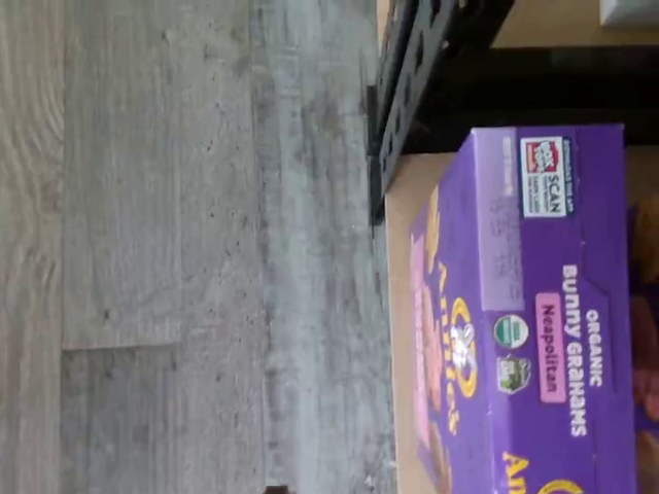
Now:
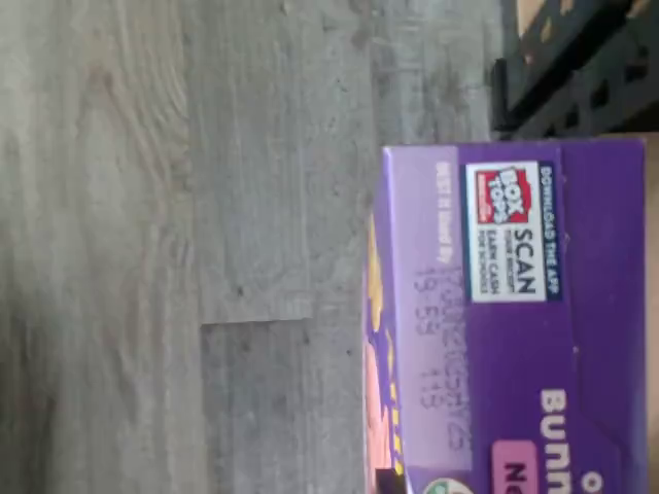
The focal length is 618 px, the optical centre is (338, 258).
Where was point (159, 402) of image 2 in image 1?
[12, 433]
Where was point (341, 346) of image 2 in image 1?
[211, 372]
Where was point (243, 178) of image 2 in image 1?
[116, 199]
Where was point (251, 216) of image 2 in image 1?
[123, 237]
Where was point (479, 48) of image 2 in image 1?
[356, 78]
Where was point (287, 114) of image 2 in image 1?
[165, 137]
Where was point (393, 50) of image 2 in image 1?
[273, 78]
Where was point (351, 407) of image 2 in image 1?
[219, 437]
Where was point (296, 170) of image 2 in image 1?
[171, 191]
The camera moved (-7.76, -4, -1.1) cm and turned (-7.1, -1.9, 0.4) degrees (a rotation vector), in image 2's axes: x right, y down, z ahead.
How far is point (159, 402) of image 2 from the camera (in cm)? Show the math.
In image 1: (12, 433)
Lens distortion: small
With the camera's turn undone = (12, 433) rotated by (7.1, 1.9, -0.4) degrees = (47, 353)
Parallax in x = 47 - 159 = -112 px
Pixels from centre = 47 - 338 = -291 px
Depth = (focal length × move right - pixels from centre × move ahead) / parallax = (618 × (-7.76) - (-291) × (-1.1)) / (-112) = (-4795.68 - 320.1) / (-112) = -5115.78 / (-112) = 45.7 cm
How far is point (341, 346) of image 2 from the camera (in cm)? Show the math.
In image 1: (211, 372)
Lens distortion: small
With the camera's turn undone = (211, 372) rotated by (7.1, 1.9, -0.4) degrees = (234, 295)
Parallax in x = 234 - 341 = -107 px
Pixels from centre = 234 - 338 = -104 px
Depth = (focal length × move right - pixels from centre × move ahead) / parallax = (618 × (-7.76) - (-104) × (-1.1)) / (-107) = (-4795.68 - 114.4) / (-107) = -4910.08 / (-107) = 45.9 cm
